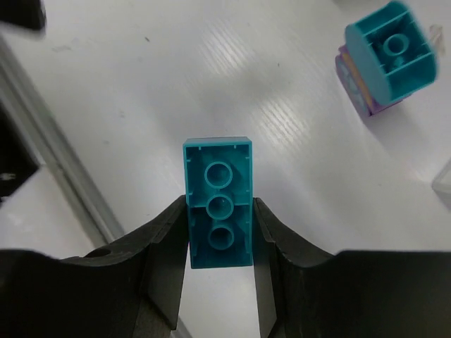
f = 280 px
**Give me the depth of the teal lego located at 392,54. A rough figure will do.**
Approx. 0.18 metres.

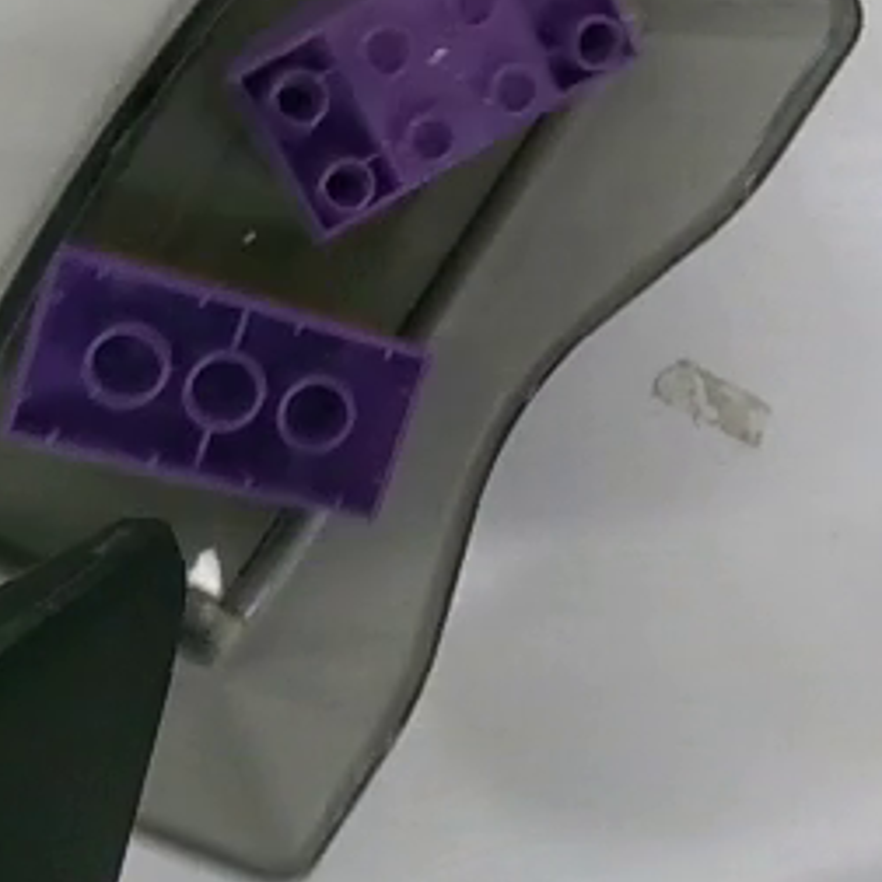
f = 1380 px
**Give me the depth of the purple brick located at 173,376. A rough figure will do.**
Approx. 0.22 metres.

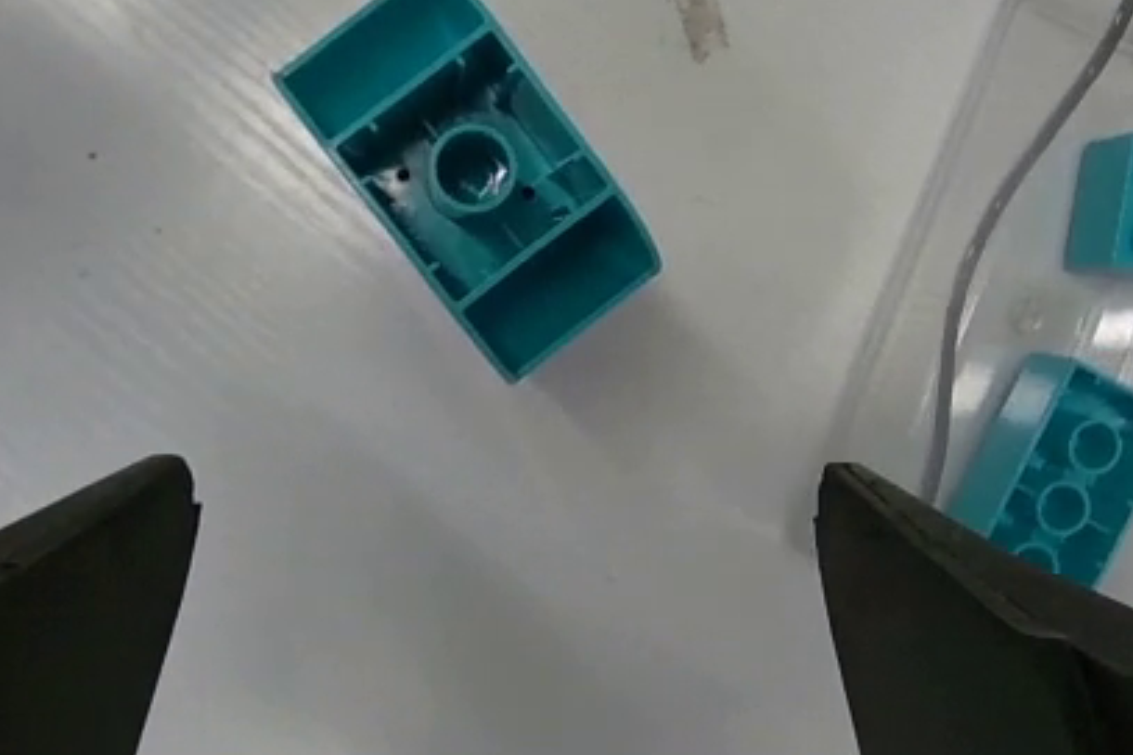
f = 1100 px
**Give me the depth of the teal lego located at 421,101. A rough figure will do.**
Approx. 0.16 metres.

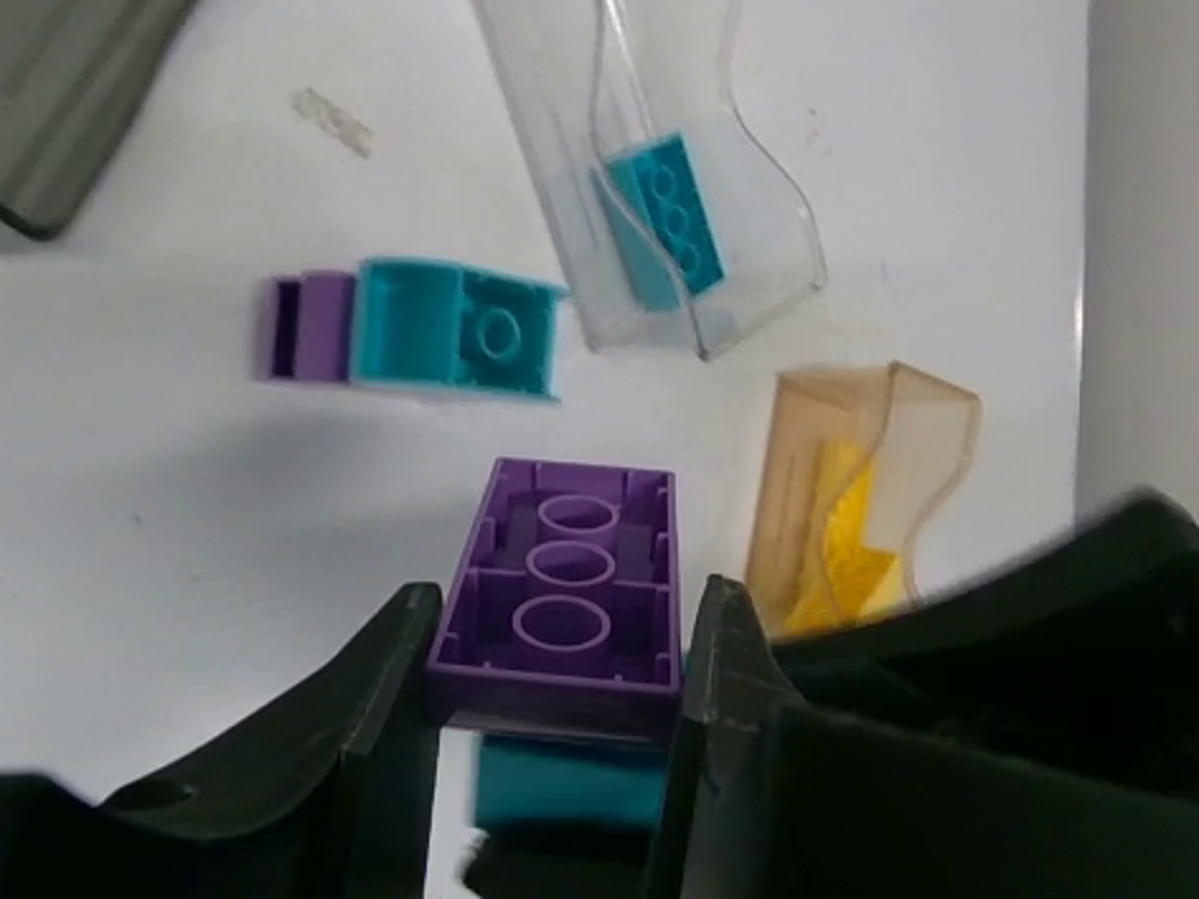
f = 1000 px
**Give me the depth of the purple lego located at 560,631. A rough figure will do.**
Approx. 0.14 metres.

